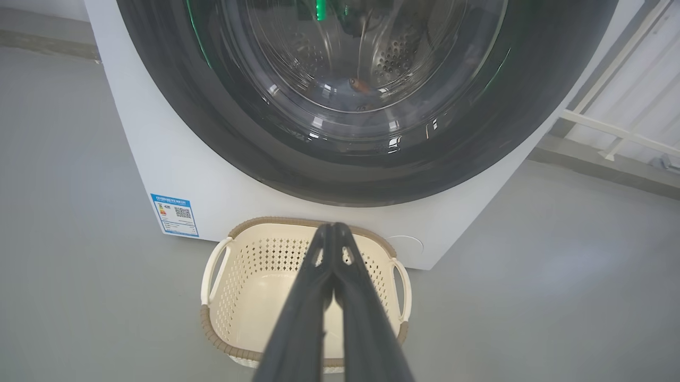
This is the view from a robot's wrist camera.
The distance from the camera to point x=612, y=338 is 0.55 m.
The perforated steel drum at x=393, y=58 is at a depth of 0.32 m.
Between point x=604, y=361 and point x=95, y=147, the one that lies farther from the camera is point x=95, y=147.
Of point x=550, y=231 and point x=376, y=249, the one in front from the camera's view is point x=376, y=249.
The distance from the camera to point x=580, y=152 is 1.24 m.
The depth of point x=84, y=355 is 0.35 m.
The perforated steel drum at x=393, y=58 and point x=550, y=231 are 0.85 m apart.
